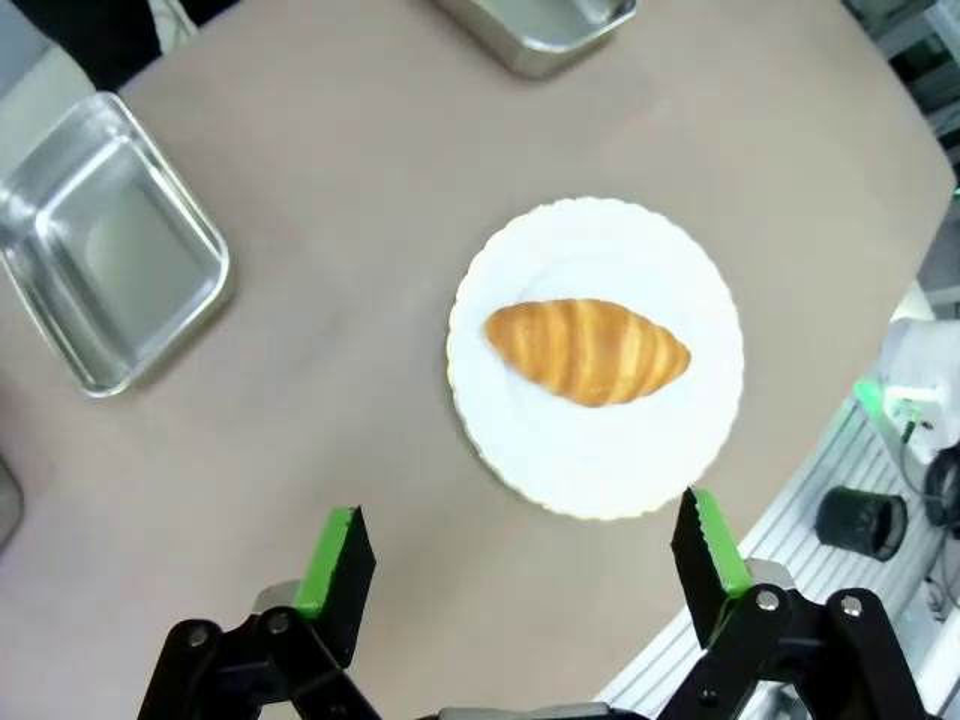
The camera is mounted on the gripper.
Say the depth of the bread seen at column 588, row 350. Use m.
0.333m
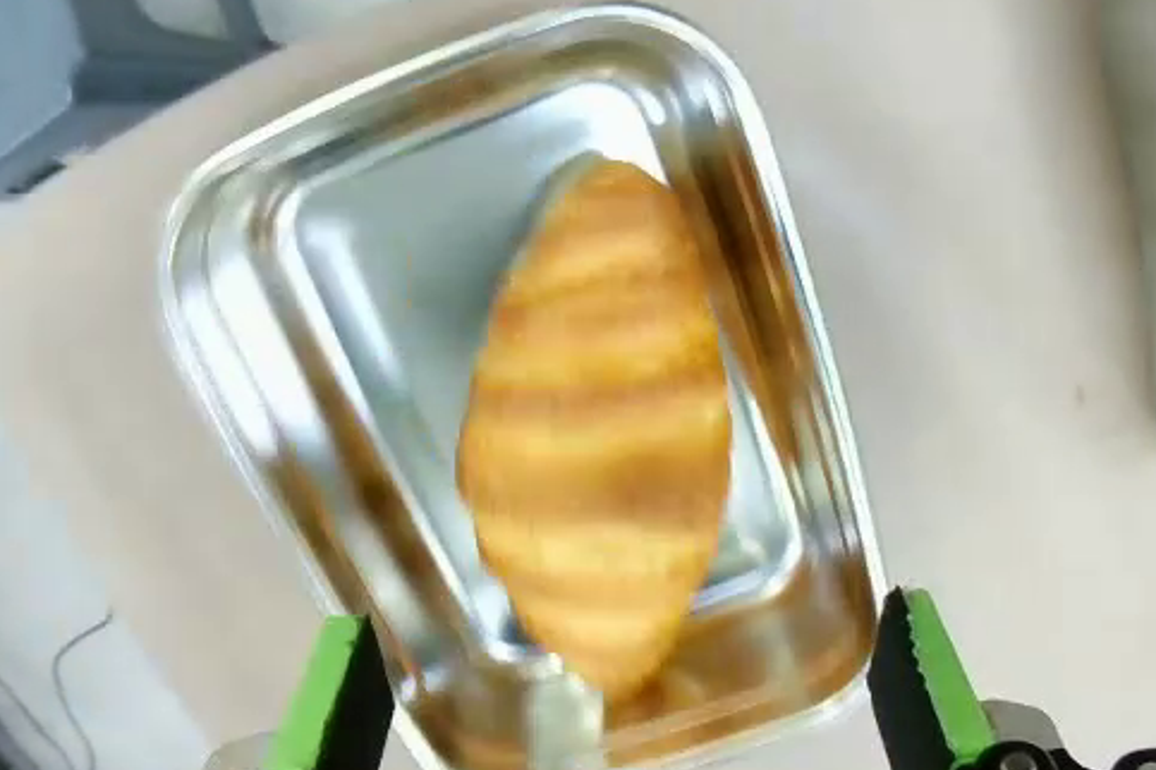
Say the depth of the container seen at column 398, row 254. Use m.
0.220m
